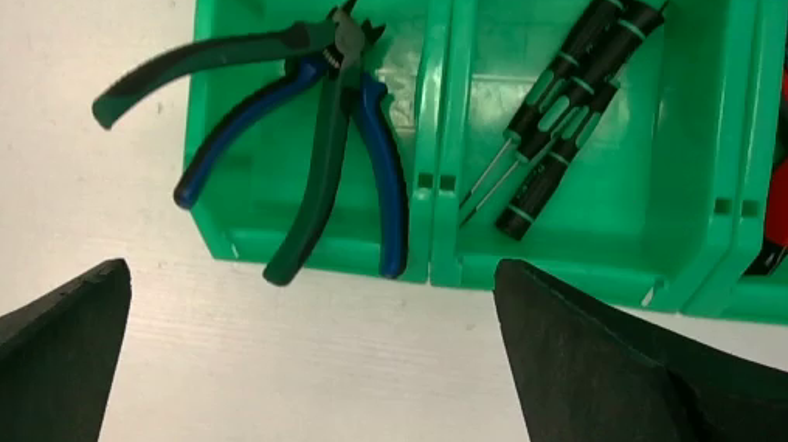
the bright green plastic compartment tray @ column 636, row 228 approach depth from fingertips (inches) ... 4
